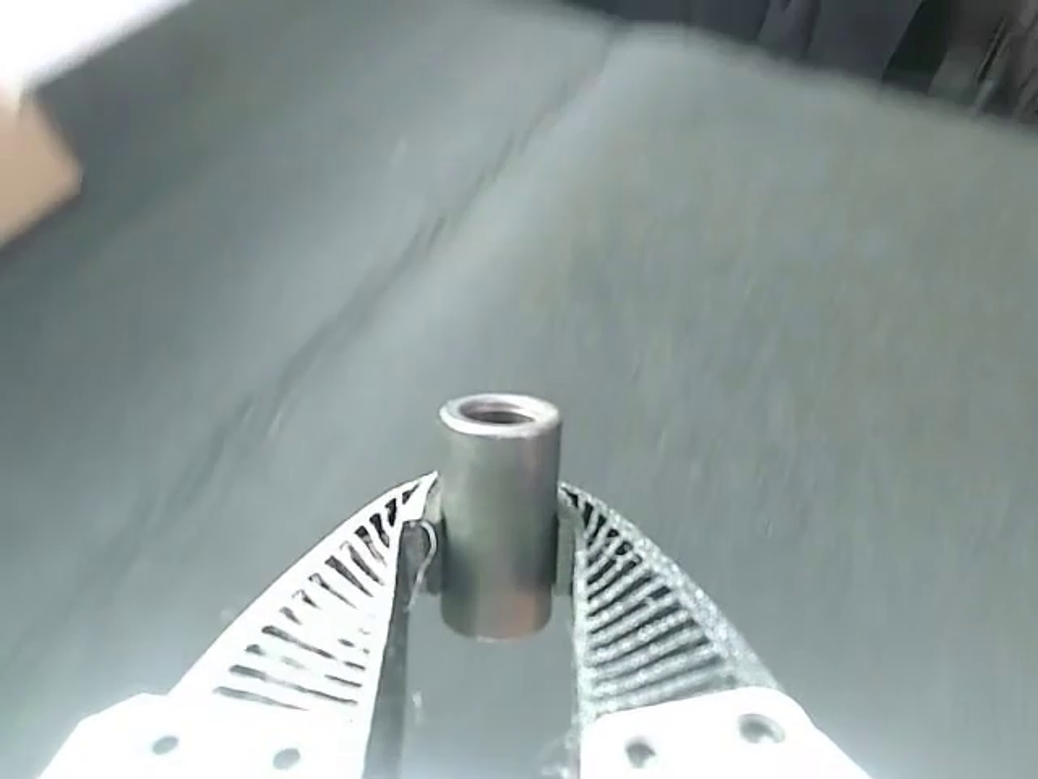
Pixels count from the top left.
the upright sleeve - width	0.020 m
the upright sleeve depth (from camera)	0.119 m
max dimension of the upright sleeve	0.041 m
